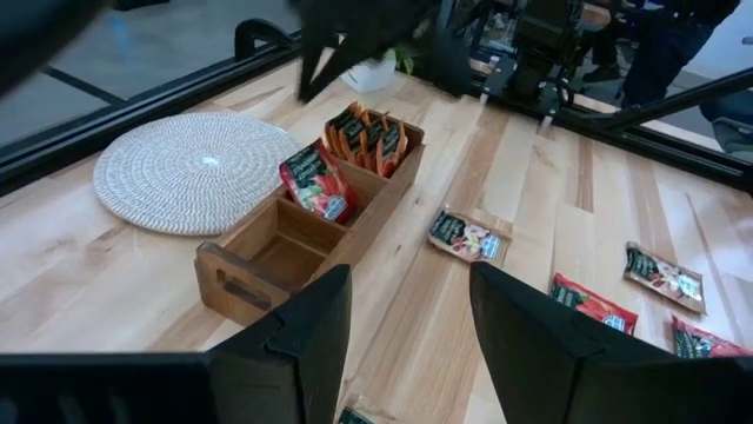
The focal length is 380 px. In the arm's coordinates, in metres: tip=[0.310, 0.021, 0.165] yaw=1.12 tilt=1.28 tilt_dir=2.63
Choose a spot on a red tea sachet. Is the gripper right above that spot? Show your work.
Red tea sachet: at (568, 292)
Where the gripper would land: below the image
Offset right in the image: about 0.198 m
Offset up in the image: about 0.160 m
Image right, in the arm's axes = (cos(yaw), sin(yaw)) = (cos(1.12), sin(1.12)) = (0.436, 0.900)
Image up, in the arm's axes = (-sin(yaw), cos(yaw)) = (-0.900, 0.436)
Move = offset right * image right + offset up * image up = 0.198 * (0.436, 0.900) + 0.160 * (-0.900, 0.436) = (-0.058, 0.248) m
Target = tip + move = (0.310, 0.021) + (-0.058, 0.248) = (0.252, 0.269) m
Length of the move = sqrt((-0.058)^2 + 0.248^2) = 0.255 m
Lined up (within 0.02 m)? 0.255 >= 0.02, so no
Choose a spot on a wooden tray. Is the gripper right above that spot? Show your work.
Wooden tray: at (284, 245)
Where the gripper would land: below the image
Offset right in the image: about -0.061 m
Offset up in the image: about 0.165 m
Image right, in the arm's axes = (cos(yaw), sin(yaw)) = (cos(1.12), sin(1.12)) = (0.436, 0.900)
Image up, in the arm's axes = (-sin(yaw), cos(yaw)) = (-0.900, 0.436)
Move = offset right * image right + offset up * image up = -0.061 * (0.436, 0.900) + 0.165 * (-0.900, 0.436) = (-0.175, 0.017) m
Target = tip + move = (0.310, 0.021) + (-0.175, 0.017) = (0.135, 0.038) m
Length of the move = sqrt((-0.175)^2 + 0.017^2) = 0.176 m
Lined up (within 0.02 m)? 0.176 >= 0.02, so no
